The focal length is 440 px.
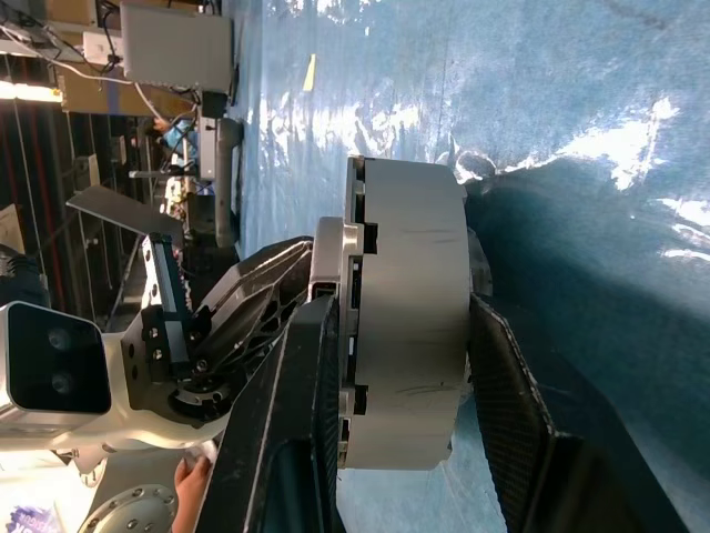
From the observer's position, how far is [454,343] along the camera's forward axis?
92mm

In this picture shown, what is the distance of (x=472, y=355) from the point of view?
92mm

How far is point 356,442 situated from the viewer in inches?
4.04

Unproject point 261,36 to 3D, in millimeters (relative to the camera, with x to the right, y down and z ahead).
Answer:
(-96, -253, 471)

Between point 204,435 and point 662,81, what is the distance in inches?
7.64

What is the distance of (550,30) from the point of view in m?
0.105

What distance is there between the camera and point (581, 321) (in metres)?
0.100

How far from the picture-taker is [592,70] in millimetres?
95

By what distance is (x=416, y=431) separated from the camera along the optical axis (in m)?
0.100

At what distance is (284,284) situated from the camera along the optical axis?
0.498ft

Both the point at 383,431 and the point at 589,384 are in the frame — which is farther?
the point at 383,431

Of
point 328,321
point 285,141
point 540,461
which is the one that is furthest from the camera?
point 285,141

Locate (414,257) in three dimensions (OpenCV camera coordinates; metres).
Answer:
(0.014, -0.002, 0.095)

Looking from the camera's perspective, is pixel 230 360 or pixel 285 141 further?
pixel 285 141

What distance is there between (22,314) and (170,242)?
72 mm

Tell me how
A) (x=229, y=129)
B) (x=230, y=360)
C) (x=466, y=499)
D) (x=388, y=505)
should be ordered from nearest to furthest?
(x=466, y=499) < (x=230, y=360) < (x=388, y=505) < (x=229, y=129)

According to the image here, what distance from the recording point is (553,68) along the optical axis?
0.344 feet

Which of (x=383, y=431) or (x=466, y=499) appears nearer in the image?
(x=383, y=431)

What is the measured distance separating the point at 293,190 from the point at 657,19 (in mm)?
295

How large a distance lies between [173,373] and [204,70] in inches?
25.80

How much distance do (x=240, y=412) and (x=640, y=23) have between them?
0.337 ft

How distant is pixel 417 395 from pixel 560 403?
3.7 cm

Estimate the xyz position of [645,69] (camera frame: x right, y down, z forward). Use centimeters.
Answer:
(5.7, -3.9, 8.4)
